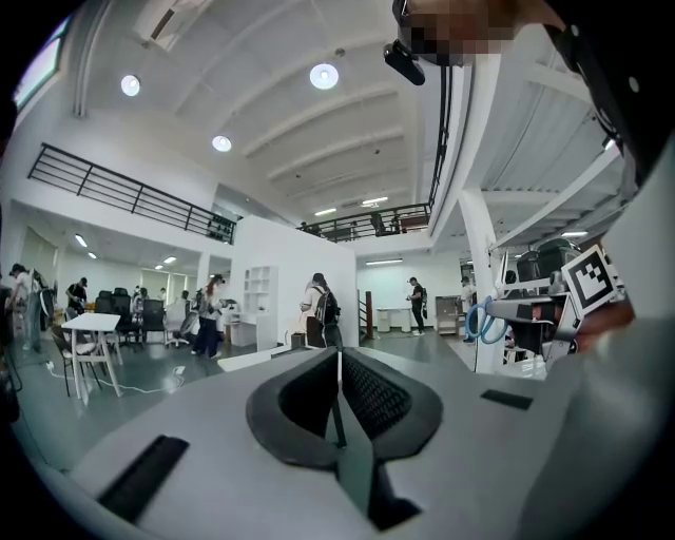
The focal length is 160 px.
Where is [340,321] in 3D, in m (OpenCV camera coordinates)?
(0.036, 1.018, 2.933)

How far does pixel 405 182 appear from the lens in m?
6.375

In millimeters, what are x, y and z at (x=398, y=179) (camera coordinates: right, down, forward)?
(2626, -3869, 6222)

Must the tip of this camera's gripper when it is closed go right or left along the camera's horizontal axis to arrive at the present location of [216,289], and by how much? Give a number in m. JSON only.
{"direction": "left", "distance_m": 2.332}

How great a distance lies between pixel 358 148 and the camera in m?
4.864

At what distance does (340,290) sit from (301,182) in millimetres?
5778

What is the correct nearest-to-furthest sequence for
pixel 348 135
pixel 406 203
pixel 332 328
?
pixel 332 328, pixel 348 135, pixel 406 203

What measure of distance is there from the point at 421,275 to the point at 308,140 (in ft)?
19.523

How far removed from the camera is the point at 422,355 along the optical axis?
255.5 centimetres

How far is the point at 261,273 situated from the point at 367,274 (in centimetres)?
337.7

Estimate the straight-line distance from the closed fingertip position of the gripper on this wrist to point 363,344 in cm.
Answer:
385.4

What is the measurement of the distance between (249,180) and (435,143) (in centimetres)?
678.5

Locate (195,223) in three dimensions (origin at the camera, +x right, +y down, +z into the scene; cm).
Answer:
(-412.6, -129.7, 360.1)

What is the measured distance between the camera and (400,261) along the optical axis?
16.330ft

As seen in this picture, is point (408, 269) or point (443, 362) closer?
point (443, 362)

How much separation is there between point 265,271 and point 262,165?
484.5 cm

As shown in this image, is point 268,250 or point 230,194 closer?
point 268,250

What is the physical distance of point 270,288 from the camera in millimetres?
3385

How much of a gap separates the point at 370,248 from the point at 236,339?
411.5 cm

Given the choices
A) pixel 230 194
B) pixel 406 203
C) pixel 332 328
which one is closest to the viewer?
pixel 332 328

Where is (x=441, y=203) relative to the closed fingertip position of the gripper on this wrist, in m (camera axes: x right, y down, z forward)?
(1.725, -1.145, 2.184)

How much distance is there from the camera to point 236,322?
10.220ft

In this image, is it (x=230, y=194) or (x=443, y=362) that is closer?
(x=443, y=362)

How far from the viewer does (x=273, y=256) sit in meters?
3.751

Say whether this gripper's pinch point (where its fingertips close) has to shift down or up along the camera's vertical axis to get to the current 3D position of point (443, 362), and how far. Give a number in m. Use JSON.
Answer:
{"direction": "down", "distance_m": 1.550}

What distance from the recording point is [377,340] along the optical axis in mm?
3819

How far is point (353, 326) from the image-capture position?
2834mm
